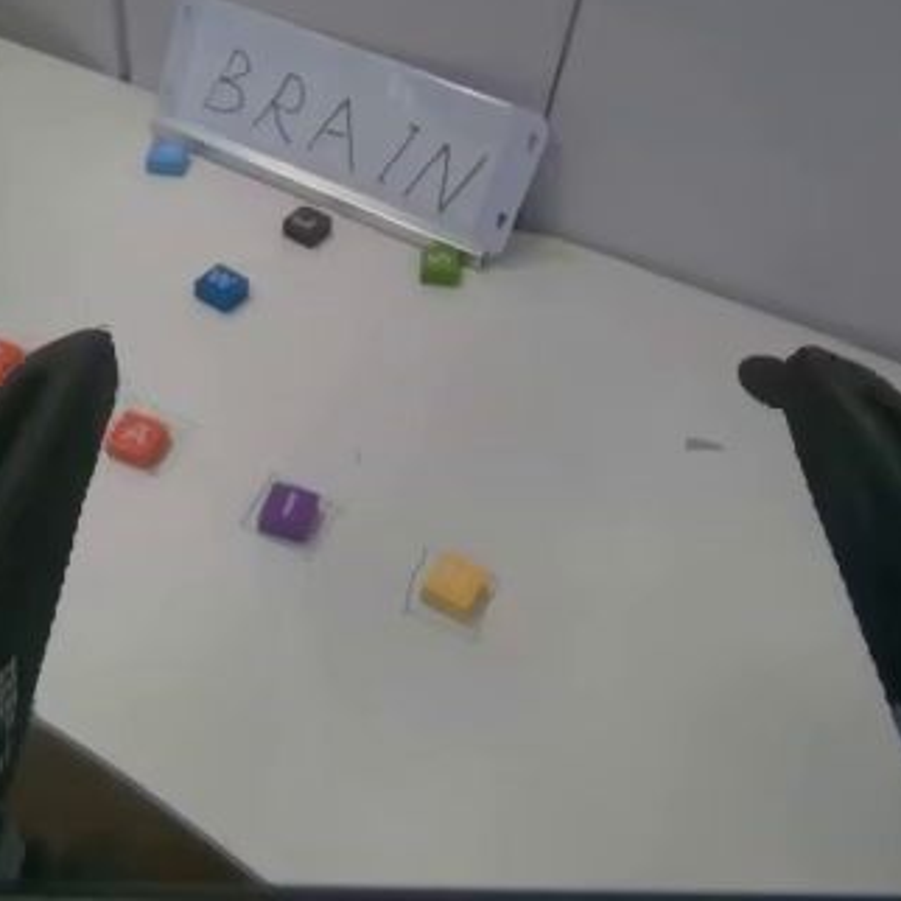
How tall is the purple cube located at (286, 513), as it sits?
Its top is 0.7 inches up.
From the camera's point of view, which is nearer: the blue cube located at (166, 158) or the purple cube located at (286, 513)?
The purple cube sits closer.
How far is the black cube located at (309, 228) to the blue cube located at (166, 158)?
About 6.0 inches, straight-line.
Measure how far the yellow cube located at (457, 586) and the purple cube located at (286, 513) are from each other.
Somewhere around 4.4 inches.
